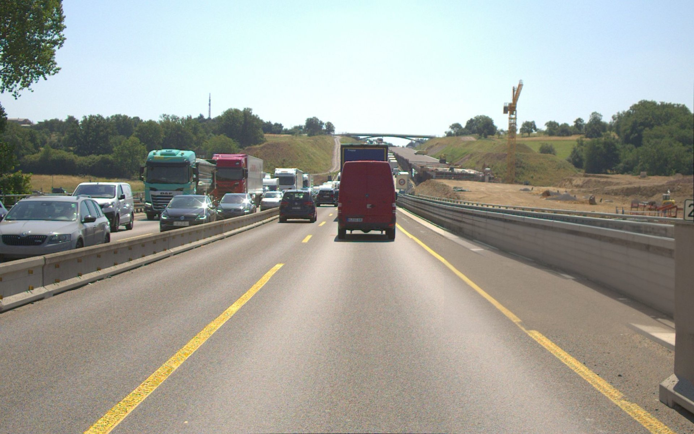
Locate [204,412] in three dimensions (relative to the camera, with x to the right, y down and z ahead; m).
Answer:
(-1.00, 1.41, 8.81)

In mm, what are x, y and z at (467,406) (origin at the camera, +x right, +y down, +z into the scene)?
(906, 1417, 9131)

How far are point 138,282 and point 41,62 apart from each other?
5874 cm

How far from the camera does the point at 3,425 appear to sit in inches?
324

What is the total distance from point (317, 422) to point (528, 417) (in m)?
1.54

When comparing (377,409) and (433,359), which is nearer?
(377,409)

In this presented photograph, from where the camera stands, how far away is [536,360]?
38.1ft

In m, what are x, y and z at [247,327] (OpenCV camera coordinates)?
(-1.12, 1.31, 14.26)

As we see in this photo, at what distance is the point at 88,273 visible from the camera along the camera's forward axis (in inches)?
781

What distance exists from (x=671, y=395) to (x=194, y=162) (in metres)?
56.9

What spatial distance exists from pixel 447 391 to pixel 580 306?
7.88 metres

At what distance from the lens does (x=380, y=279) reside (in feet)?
72.9

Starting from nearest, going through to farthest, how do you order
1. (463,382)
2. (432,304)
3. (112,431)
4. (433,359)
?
(112,431) < (463,382) < (433,359) < (432,304)

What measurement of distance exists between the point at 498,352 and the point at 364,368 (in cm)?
186

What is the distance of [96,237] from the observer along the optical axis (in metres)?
24.4

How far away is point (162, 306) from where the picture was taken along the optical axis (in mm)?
16667

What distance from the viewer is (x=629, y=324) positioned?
14922mm

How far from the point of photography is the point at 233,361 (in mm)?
11357

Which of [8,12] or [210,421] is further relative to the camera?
[8,12]

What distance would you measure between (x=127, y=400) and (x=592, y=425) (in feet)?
11.1

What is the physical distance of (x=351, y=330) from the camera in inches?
553

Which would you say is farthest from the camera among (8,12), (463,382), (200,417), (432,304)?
(8,12)
